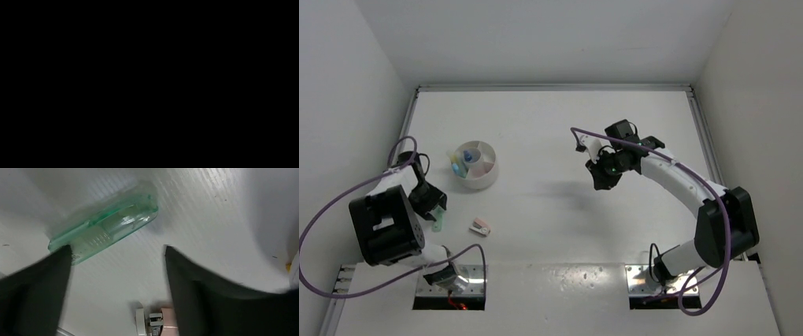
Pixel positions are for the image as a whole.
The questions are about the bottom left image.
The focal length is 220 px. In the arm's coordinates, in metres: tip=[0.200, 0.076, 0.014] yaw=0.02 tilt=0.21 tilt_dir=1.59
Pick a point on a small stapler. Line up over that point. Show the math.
Small stapler: at (158, 335)
Where the gripper would land: (117, 245)
Error right in the image ≈ 0.039 m
Error up in the image ≈ -0.125 m
Image right, in the arm's axes = (cos(yaw), sin(yaw)) = (cos(0.02), sin(0.02)) = (1.000, 0.020)
Image up, in the arm's axes = (-sin(yaw), cos(yaw)) = (-0.020, 1.000)
Move = error right · image right + error up · image up = 0.039 · (1.000, 0.020) + (-0.125) · (-0.020, 1.000) = (0.042, -0.124) m
Target = tip + move = (0.200, 0.076) + (0.042, -0.124) = (0.242, -0.048) m
Length of the move = √(0.042² + (-0.124)²) = 0.131 m
Lined up already (within 0.02 m)? 0.131 ≥ 0.02, so no
